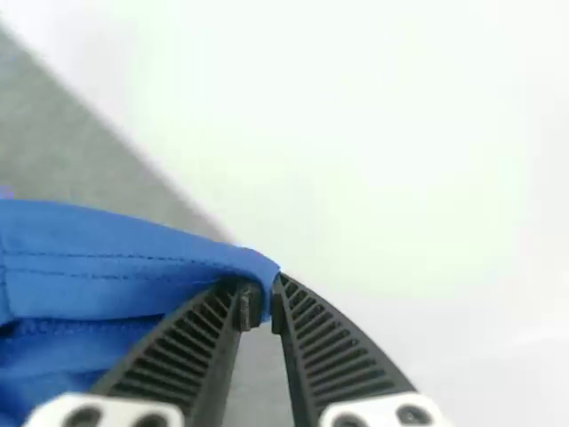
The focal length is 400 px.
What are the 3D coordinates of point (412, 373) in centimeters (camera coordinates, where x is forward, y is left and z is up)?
(68.0, -20.1, -26.9)

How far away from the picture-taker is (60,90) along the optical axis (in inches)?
18.72

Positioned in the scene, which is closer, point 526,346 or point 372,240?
point 372,240

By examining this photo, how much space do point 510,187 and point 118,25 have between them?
0.461 meters

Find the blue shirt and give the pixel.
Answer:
(98, 267)

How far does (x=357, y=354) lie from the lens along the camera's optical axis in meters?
0.094

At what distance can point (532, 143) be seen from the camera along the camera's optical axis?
0.413 meters

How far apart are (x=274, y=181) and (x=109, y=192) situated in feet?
0.634

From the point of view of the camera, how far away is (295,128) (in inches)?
17.89

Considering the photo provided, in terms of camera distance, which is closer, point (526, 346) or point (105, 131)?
point (105, 131)

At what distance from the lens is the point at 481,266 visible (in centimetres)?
51.8

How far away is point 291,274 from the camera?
60.3cm

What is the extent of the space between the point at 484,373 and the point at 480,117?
0.415 metres

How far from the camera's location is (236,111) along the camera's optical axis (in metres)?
0.459

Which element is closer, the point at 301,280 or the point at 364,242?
the point at 364,242

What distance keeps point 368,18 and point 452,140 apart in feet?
0.500

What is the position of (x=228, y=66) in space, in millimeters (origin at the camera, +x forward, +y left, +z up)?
(429, 70, 158)

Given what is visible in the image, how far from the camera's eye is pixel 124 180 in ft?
1.599
